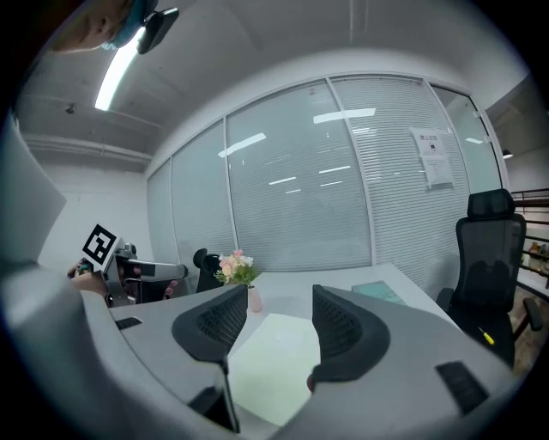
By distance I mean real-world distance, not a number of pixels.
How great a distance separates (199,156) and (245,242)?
121.1cm

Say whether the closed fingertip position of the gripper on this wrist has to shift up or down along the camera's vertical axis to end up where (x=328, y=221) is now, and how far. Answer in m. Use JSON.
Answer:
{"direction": "up", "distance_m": 0.048}

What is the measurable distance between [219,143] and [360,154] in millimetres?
1397

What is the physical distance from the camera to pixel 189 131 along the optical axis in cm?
147.4

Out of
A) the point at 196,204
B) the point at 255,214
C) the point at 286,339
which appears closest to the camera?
the point at 286,339

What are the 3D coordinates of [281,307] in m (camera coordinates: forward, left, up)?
(0.575, -0.028, -0.429)

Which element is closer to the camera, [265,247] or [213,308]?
[213,308]

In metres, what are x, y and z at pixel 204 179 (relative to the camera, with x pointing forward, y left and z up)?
(1.344, 0.819, 0.475)

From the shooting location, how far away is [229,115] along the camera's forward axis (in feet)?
3.999

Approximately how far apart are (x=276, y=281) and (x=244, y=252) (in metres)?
0.446

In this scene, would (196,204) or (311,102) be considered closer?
(311,102)

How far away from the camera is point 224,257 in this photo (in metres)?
0.545

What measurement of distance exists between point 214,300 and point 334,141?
1.160 metres

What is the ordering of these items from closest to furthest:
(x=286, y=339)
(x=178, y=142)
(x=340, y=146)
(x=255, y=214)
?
(x=286, y=339) < (x=340, y=146) < (x=255, y=214) < (x=178, y=142)

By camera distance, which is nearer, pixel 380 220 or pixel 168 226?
pixel 380 220

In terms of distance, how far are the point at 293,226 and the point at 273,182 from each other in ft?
1.322

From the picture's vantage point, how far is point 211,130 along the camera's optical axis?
1310 millimetres

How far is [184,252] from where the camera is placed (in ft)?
5.061

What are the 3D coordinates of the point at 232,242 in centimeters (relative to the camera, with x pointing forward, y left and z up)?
(123.1, 42.4, -21.7)

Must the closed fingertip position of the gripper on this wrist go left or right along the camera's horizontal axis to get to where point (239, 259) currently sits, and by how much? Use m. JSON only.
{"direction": "left", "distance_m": 0.139}

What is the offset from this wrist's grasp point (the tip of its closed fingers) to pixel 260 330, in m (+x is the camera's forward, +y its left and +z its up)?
(0.286, 0.051, -0.349)

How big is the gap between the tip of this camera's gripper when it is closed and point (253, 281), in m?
0.958

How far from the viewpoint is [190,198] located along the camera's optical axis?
1.439 metres

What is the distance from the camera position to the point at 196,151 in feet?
4.585

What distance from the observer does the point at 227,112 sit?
120.5 centimetres

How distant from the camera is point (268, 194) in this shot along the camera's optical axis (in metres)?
1.085

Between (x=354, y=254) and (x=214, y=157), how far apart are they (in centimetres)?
163.6
